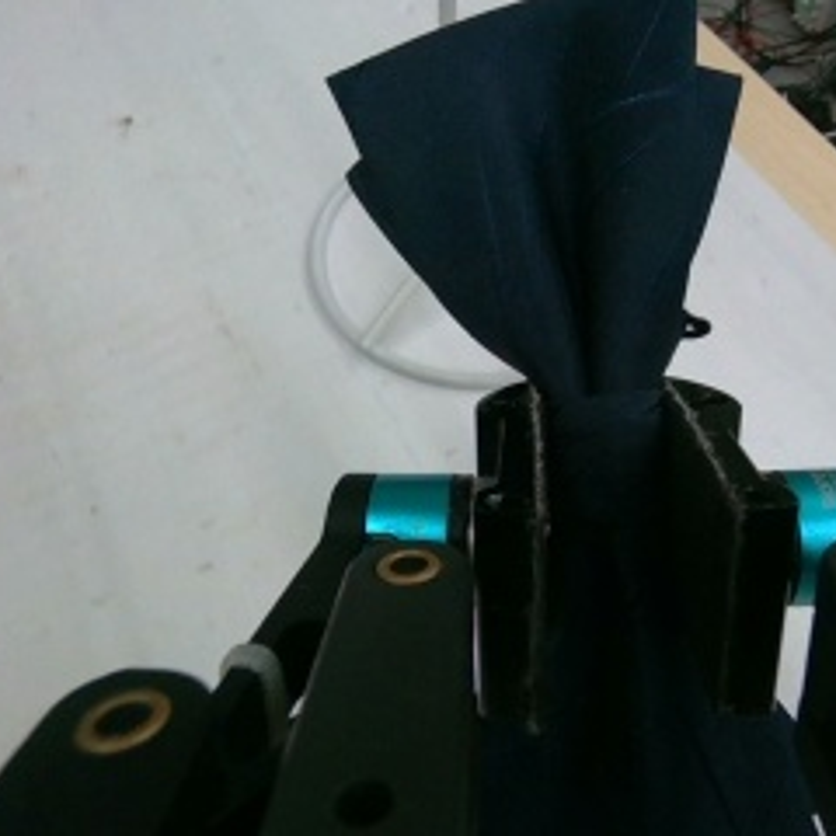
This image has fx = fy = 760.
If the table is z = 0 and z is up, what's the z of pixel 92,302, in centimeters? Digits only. 0.0
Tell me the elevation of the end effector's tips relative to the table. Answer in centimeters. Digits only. 13.9
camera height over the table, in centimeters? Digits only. 23.9
